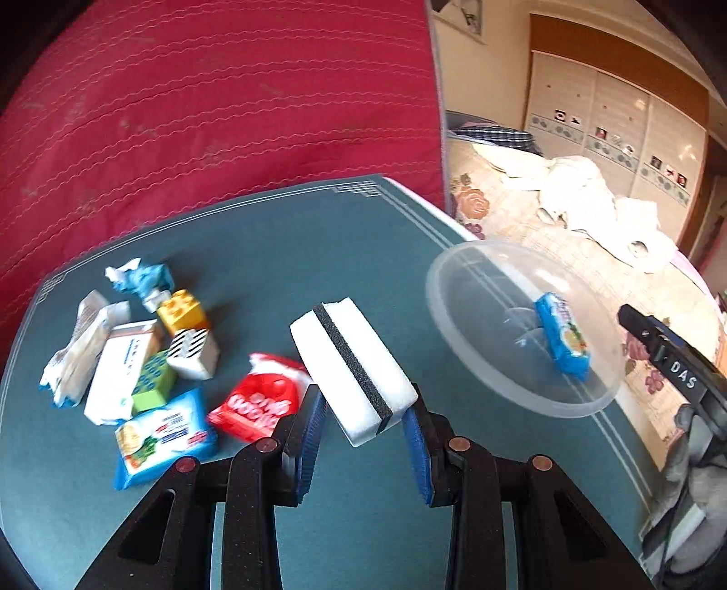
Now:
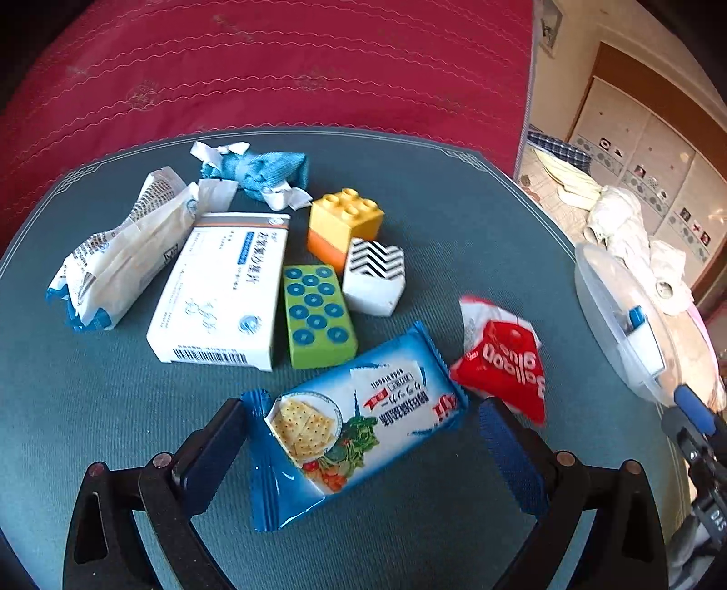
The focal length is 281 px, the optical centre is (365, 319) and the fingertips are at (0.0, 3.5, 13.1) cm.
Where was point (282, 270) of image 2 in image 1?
[143, 364]
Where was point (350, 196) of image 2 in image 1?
[179, 296]
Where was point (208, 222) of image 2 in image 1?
[115, 334]
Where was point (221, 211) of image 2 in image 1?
[123, 322]
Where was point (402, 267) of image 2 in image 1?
[202, 345]
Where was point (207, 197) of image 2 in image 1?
[112, 315]
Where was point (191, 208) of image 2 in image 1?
[104, 325]
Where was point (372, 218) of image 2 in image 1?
[188, 311]
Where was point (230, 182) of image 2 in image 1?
[122, 303]
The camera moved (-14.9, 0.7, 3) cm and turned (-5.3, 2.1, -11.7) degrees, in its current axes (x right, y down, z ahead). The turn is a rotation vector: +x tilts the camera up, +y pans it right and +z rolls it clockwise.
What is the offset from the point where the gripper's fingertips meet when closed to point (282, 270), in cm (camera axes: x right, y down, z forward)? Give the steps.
Match in image 1: (143, 364)
Lens distortion: too large to triangulate
Estimated depth: about 14.6 cm
Right of the camera: about -4.5 cm
Down from the camera: about -2.7 cm
Offset = (right, down, depth) - fingertips = (-4.5, -2.7, 14.6) - (0.0, 3.5, 13.1) = (-4.5, -6.2, 1.5) cm
Would the fingertips close on that exact spot? no
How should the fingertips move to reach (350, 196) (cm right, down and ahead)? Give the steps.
Match in image 1: (179, 296)
Lens distortion: too large to triangulate
Estimated depth: about 16.0 cm
Right of the camera: about -0.9 cm
Down from the camera: about -7.6 cm
Offset = (right, down, depth) - fingertips = (-0.9, -7.6, 16.0) - (0.0, 3.5, 13.1) = (-0.9, -11.1, 2.9) cm
Would the fingertips close on that exact spot? no
